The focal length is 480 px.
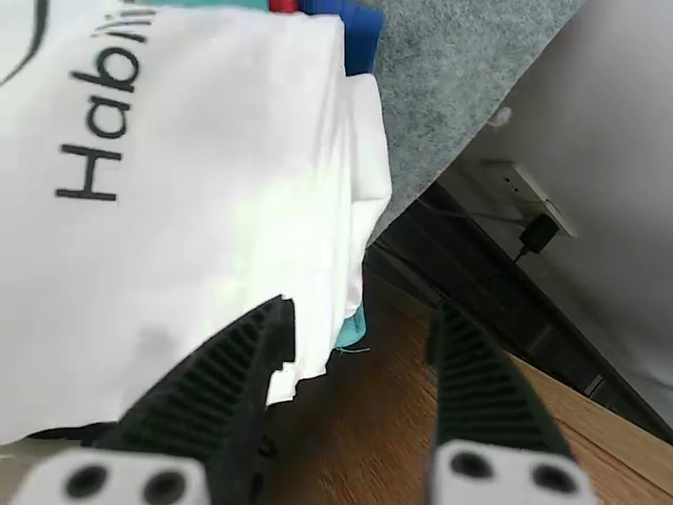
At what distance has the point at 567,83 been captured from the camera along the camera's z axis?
0.59 m

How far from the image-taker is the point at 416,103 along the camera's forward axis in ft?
0.83

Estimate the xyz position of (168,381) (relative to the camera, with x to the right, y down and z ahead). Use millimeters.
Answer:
(-33, 27, 97)

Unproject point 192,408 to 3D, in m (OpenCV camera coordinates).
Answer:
(-0.026, 0.031, 0.091)

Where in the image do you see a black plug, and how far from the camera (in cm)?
(537, 233), 85.0 cm

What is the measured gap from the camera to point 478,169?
0.89 metres

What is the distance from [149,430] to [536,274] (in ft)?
3.69

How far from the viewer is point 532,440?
0.279ft

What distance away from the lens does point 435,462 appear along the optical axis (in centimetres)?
7.7

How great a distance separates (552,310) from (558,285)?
0.14 m

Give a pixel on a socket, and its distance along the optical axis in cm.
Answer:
(522, 188), 83.3 cm

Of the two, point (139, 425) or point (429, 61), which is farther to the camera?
point (429, 61)

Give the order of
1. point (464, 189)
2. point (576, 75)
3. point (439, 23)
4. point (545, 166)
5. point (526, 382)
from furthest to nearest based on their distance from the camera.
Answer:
point (464, 189) > point (545, 166) > point (576, 75) > point (439, 23) > point (526, 382)

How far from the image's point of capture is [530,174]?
2.600 feet

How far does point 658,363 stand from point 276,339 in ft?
3.80

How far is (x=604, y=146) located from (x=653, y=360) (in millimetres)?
633

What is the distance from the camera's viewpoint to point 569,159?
27.36 inches

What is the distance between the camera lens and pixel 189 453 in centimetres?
8.2

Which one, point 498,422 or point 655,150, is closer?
point 498,422

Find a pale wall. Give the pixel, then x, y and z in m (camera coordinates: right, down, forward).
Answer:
[611,126], at (0.348, -0.148, 0.593)

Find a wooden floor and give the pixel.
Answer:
(421,421)
